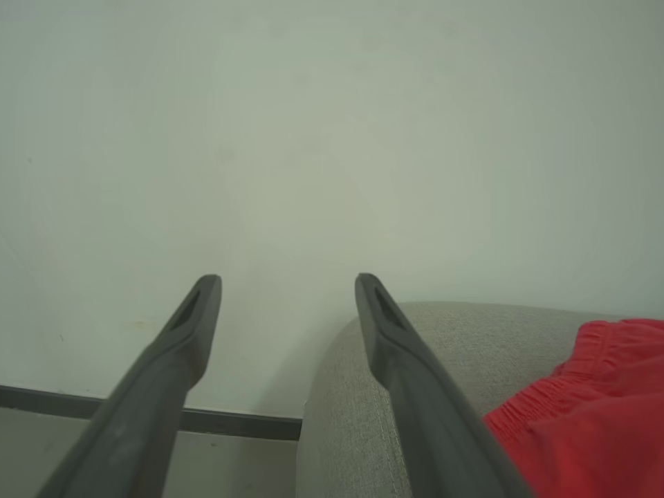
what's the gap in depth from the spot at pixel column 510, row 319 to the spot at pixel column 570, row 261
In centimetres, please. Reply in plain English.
The gap is 6.9 centimeters.
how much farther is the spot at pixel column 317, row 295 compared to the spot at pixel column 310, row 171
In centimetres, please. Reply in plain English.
6.0 centimeters more distance.
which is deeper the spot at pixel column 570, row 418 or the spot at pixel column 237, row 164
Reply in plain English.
The spot at pixel column 237, row 164 is more distant.
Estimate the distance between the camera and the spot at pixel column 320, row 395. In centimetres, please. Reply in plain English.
33.7 centimeters or so.
